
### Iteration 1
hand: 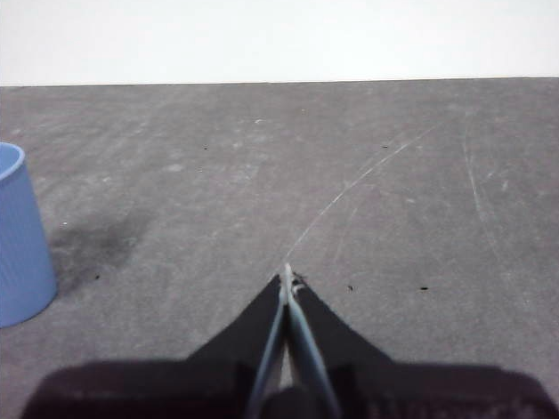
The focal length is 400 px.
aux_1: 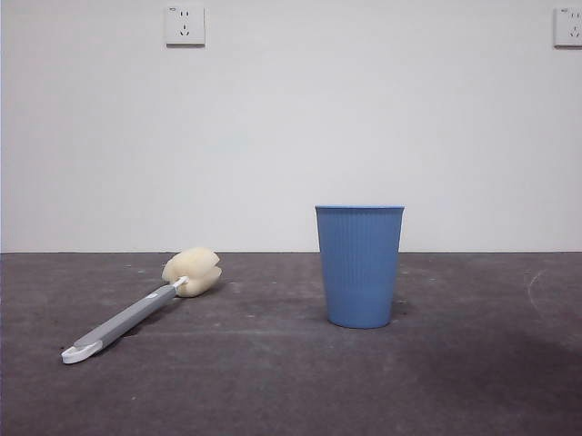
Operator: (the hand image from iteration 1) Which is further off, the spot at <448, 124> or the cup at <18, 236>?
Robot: The spot at <448, 124>.

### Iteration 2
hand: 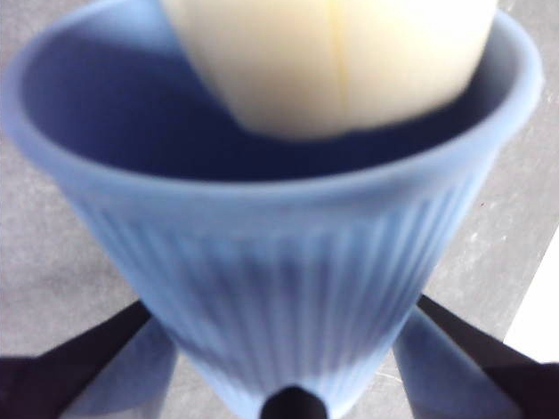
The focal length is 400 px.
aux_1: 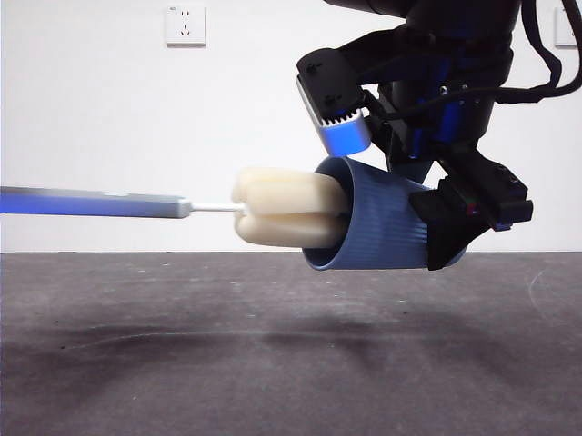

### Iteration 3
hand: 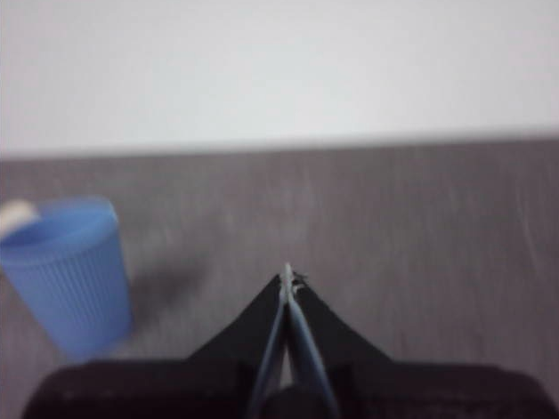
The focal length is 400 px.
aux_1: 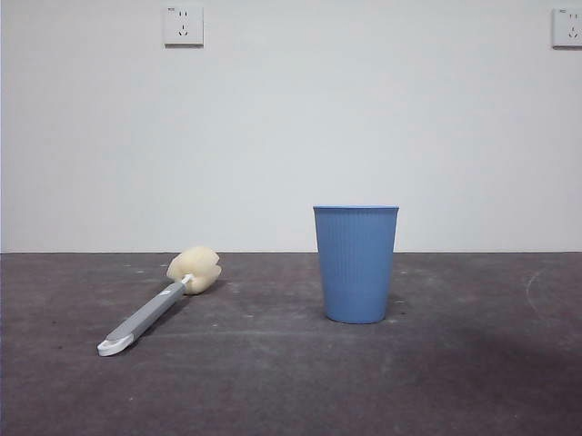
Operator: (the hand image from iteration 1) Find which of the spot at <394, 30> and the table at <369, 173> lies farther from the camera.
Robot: The spot at <394, 30>.
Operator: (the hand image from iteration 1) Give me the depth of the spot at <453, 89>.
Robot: 25.8 inches.
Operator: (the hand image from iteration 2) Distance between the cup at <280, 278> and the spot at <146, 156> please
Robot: 2.3 inches.
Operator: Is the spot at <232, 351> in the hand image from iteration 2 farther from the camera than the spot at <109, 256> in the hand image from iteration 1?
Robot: No.
